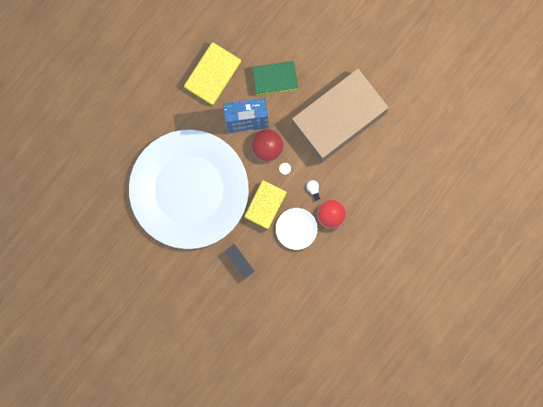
What's the depth to the plate at (x=188, y=189) (m)?
3.72 meters
What's the depth to the sponge at (x=275, y=78) (m)?
3.70 meters
What's the depth to the surface at (x=216, y=189) (m)?
3.72 meters
What's the depth to the bowl at (x=296, y=228) (m)?
3.71 meters
What's the depth to the surface at (x=354, y=101) (m)?
3.64 meters
What's the depth to the surface at (x=228, y=248) (m)?
3.68 meters
From this vantage point, how far off is the surface at (x=480, y=402) (m)?
3.68 meters
